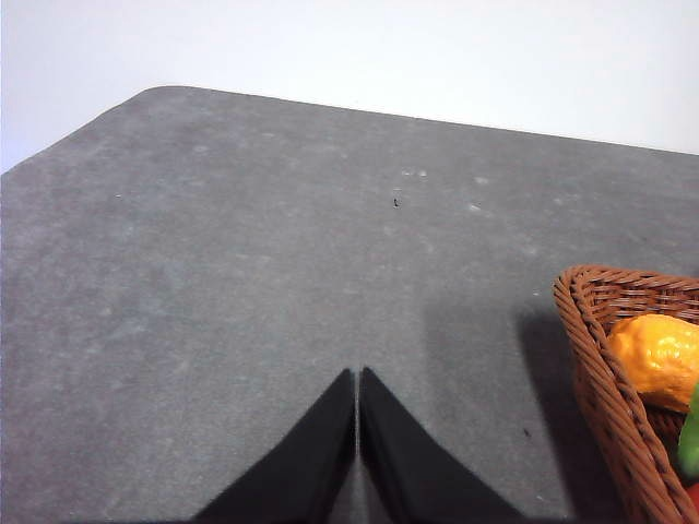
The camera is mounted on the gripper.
Measured from the camera, the surface at (x=172, y=423) is 24.8 centimetres away.
The distance separating the surface at (x=175, y=30) and the surface at (x=239, y=142) is roughly 24.5 centimetres.
The distance from the surface at (x=301, y=118) to the surface at (x=89, y=508) is 54.9 centimetres.
Of the pair the surface at (x=175, y=30) and the surface at (x=128, y=239), the one farther out is the surface at (x=175, y=30).
The surface at (x=89, y=508) appears at a camera distance of 20.8 centimetres.
